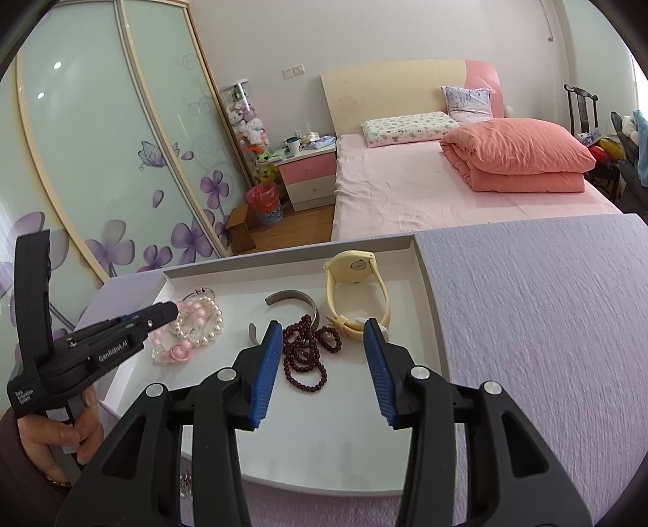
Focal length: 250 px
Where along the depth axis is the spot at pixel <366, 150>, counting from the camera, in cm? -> About 145.3 cm.
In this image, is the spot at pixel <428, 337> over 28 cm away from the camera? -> No.
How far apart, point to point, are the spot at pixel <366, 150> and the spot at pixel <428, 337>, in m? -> My estimate is 1.508 m.
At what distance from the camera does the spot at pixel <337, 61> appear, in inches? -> Close to 57.7 in.
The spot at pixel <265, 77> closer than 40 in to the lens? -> No.
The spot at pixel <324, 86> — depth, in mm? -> The depth is 1562 mm.
